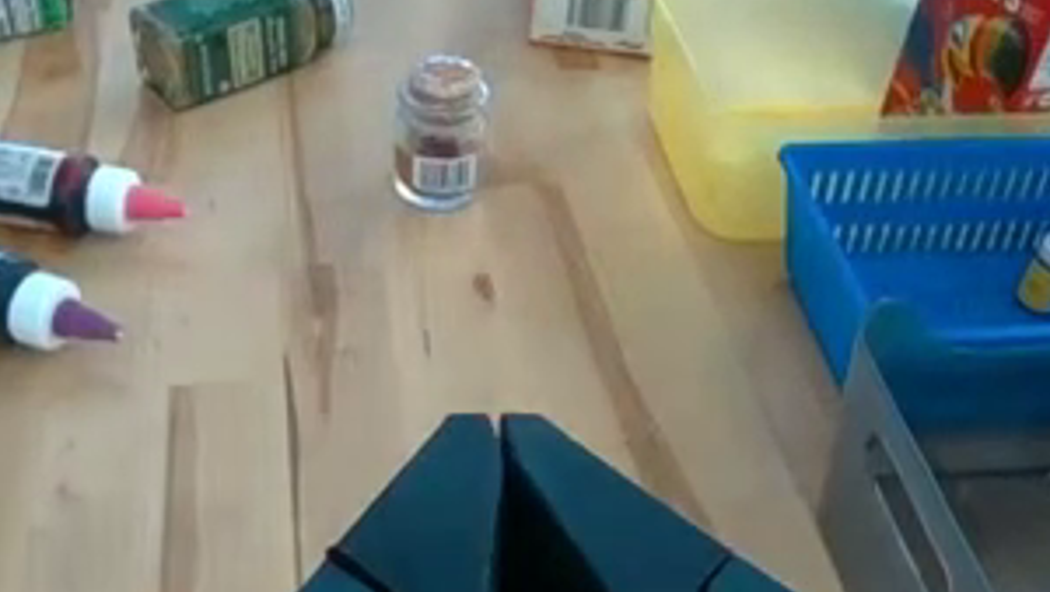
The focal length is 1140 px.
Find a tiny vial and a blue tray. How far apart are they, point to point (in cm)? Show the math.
Tiny vial: at (442, 92), depth ≈ 48.2 cm
Blue tray: at (925, 215), depth ≈ 47.1 cm
Difference in the image plane ≈ 20.7 cm
Depth difference = 48.2 − 47.1 = 1.1 cm
Distance = √(difference in the image plane² + depth difference²) = √(20.7² + 1.1²) = 20.7 cm
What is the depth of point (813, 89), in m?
0.57
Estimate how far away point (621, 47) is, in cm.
61.2
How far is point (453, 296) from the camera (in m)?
0.47
